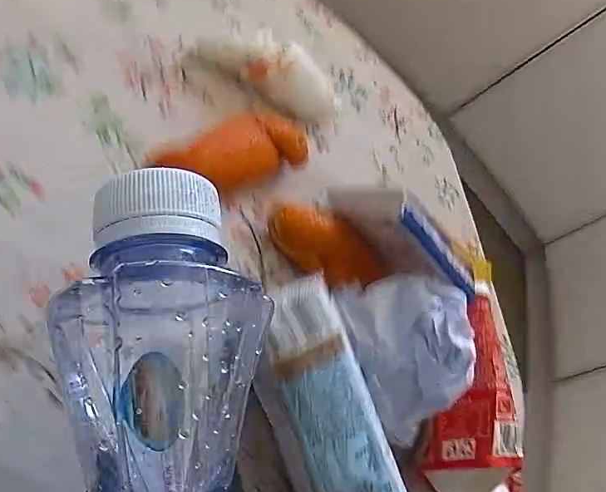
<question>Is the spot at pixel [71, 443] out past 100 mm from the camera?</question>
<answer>yes</answer>
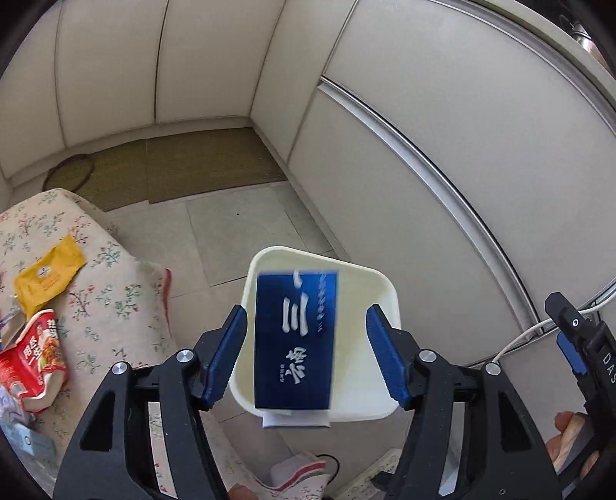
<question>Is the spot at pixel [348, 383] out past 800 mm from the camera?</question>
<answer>no</answer>
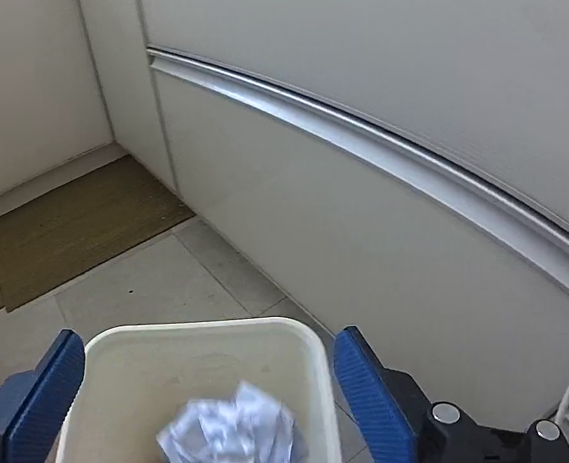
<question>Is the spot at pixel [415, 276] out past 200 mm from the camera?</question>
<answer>yes</answer>
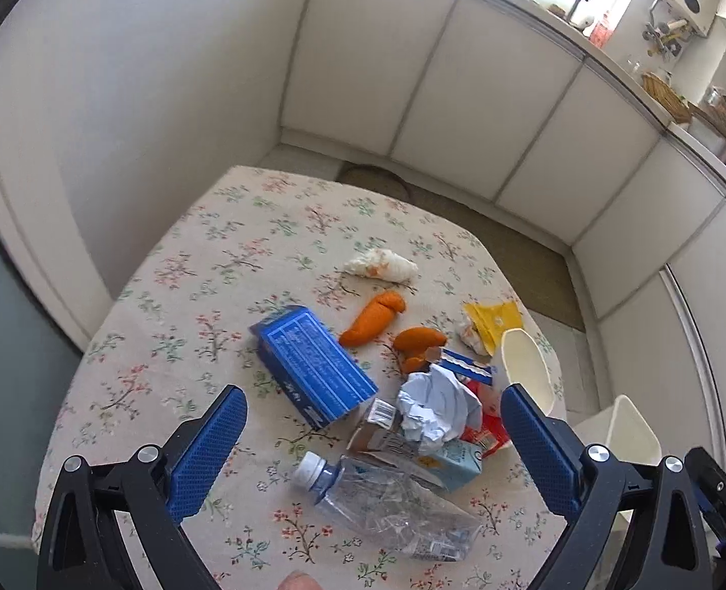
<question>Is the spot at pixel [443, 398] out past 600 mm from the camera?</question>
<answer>no</answer>
